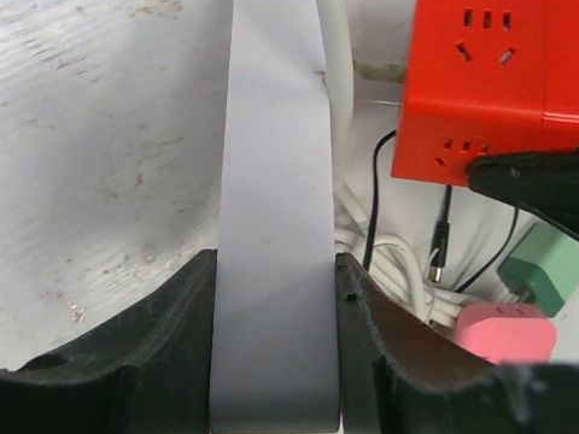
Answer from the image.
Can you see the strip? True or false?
True.
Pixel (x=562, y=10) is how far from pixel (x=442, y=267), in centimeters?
16.8 cm.
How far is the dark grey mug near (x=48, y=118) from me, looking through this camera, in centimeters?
Not in this picture.
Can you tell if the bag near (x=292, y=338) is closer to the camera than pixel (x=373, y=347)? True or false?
Not in this picture.
